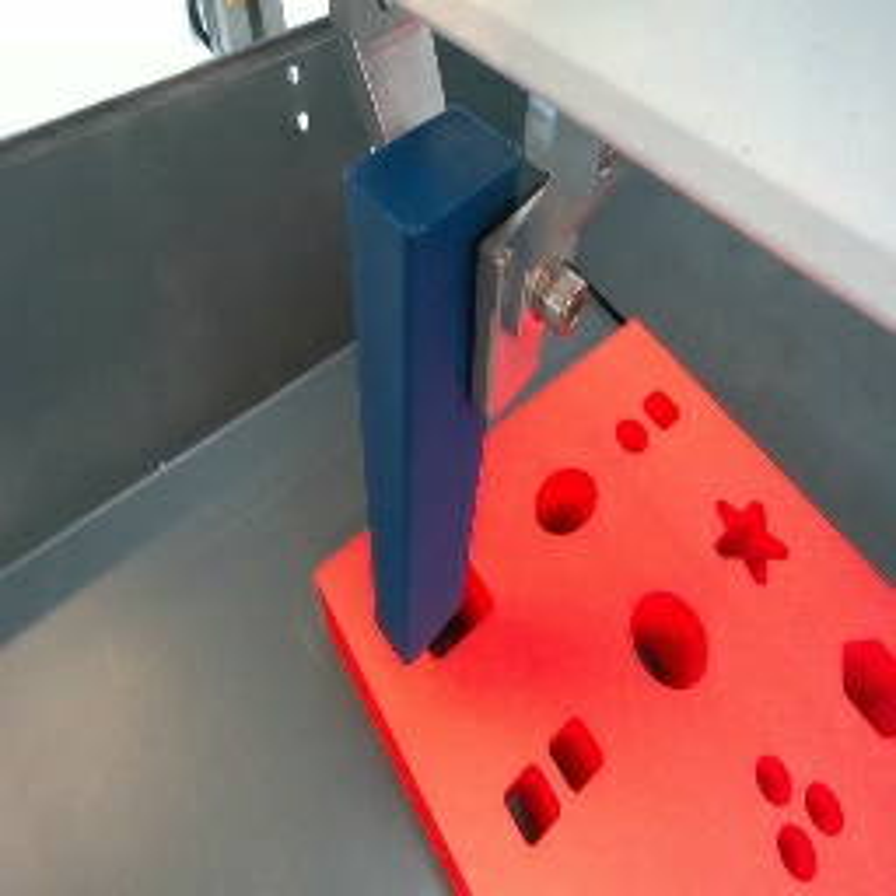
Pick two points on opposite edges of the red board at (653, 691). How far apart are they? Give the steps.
Physical size ~ 23.0 cm
Opposite edges: (446, 857), (840, 543)
Size in pixels = sqrt((840 - 446)**2 + (857 - 543)**2) = 504 px
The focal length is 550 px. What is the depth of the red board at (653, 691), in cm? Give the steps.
Depth = focal length * physical size / size in pixels = 550 * 23.0 / 504 = 25.1 cm
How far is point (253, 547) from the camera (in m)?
0.318
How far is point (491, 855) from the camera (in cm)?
21.0
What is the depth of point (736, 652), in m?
0.251
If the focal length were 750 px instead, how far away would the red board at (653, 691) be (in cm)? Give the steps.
Depth = focal length * physical size / size in pixels = 750 * 23.0 / 504 = 34.2 cm
